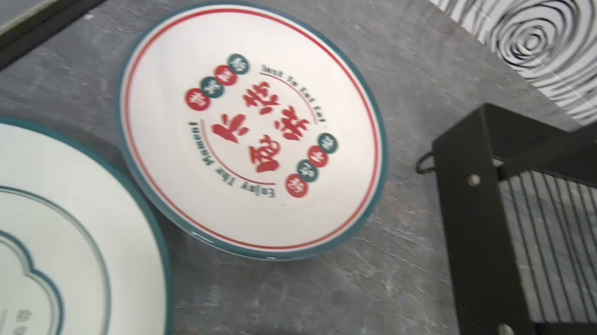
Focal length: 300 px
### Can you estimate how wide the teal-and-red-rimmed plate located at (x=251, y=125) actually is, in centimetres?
19.7 cm

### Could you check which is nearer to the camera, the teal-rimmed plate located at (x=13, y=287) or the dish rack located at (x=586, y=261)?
the teal-rimmed plate

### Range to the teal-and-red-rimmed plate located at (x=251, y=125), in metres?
0.238 m

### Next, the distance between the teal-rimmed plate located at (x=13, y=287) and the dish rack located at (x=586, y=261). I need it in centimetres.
48.6 cm

